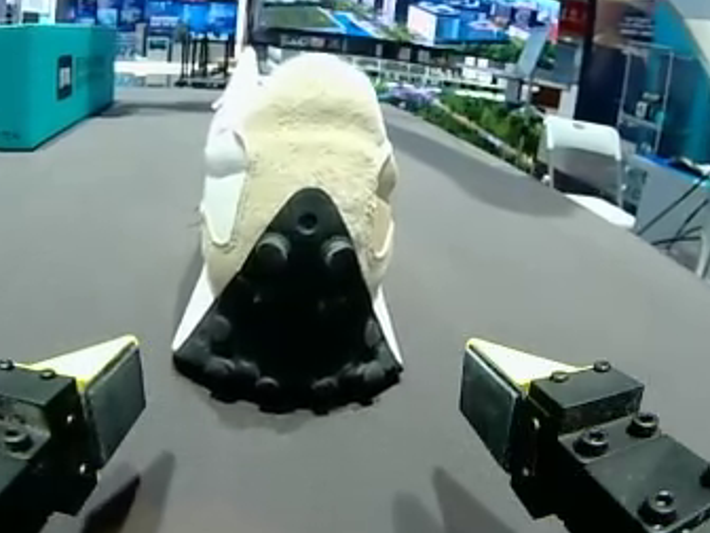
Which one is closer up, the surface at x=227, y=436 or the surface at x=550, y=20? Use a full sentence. Comparing the surface at x=227, y=436 with the surface at x=550, y=20, the nearer to the camera is the surface at x=227, y=436.
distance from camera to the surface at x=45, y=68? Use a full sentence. Looking through the camera, the surface at x=45, y=68 is about 1.2 ft away.
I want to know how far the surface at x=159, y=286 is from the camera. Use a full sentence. The surface at x=159, y=286 has a depth from the camera of 0.7 ft.
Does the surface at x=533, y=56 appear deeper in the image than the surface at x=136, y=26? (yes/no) no
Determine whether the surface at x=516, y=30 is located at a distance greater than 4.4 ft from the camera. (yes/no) yes
